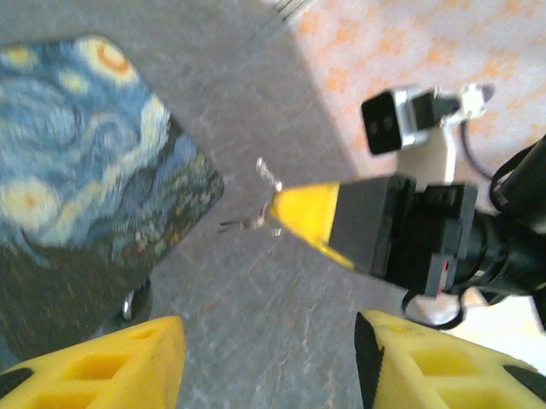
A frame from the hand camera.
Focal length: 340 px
Which one is closer up, the spot at pixel column 40, row 208 or the spot at pixel column 175, row 338? Answer in JSON.
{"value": "spot at pixel column 175, row 338"}
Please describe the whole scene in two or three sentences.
A black robot arm with a yellow-tipped gripper and a small camera mounted on it reaches in from the right over a grey surface, with a small metallic item at its tip. On the left is a dark mat printed with a swirling blue and yellow night-sky painting, and a pale cloth with an orange pattern is at the top right. Two yellow gripper fingers show along the bottom edge.
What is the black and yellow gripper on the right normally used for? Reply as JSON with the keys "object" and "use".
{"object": "robot gripper", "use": "grasping, holding and moving objects"}
Which is farther away in this picture, the spot at pixel column 278, row 75 or the point seen at column 85, row 187? Answer in JSON.
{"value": "spot at pixel column 278, row 75"}
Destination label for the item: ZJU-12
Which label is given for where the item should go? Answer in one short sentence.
The item should go to ZJU-12.
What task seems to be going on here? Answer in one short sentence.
A robot gripper seems to be handling a small metallic item above a grey surface.
